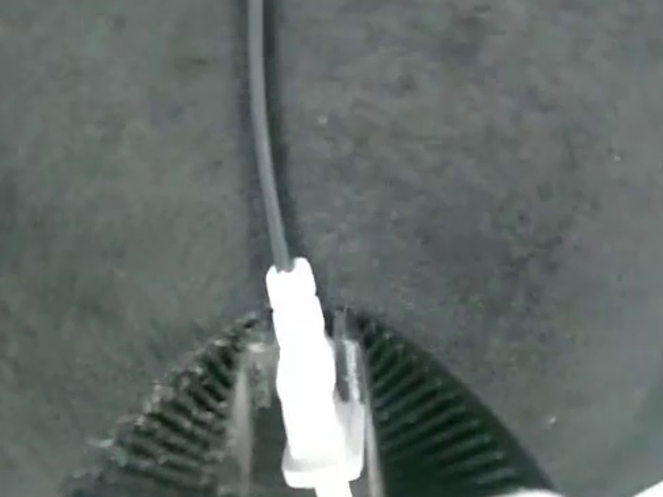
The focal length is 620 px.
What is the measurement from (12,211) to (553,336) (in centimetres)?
10.9

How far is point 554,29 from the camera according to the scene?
100 mm

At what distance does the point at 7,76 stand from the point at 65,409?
7.1cm

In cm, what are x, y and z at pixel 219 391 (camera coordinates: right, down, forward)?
(-1.9, 2.4, 10.5)

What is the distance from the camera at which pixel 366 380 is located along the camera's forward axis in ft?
0.358

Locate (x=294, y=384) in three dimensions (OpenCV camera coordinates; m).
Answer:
(-0.007, 0.026, 0.119)

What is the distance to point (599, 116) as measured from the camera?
0.108m

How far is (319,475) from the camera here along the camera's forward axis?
0.122 meters

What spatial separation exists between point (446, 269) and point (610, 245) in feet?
0.106

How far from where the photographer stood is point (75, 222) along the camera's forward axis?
113 millimetres

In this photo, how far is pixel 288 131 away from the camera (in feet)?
0.349

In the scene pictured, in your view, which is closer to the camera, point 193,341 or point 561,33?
point 561,33

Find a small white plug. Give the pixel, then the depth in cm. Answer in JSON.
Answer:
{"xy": [305, 395], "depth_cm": 11.9}

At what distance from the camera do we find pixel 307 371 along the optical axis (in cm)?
11.8

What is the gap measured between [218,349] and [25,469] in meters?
0.064

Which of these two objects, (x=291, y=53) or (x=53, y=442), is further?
(x=53, y=442)

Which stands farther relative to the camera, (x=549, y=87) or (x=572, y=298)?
(x=572, y=298)

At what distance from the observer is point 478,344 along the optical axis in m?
0.131
